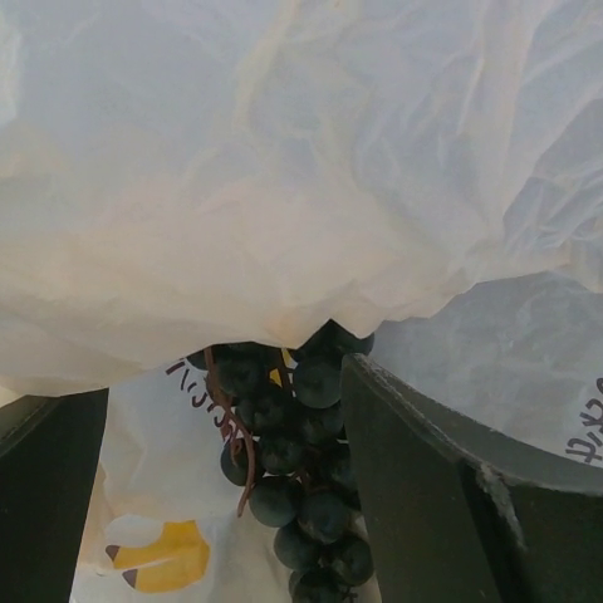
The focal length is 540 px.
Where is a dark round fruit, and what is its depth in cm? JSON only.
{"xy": [277, 490], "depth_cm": 15.9}
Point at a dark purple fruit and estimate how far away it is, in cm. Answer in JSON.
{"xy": [351, 565], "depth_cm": 15.5}
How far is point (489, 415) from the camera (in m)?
0.184
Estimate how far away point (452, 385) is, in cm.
18.6
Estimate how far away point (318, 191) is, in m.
0.129
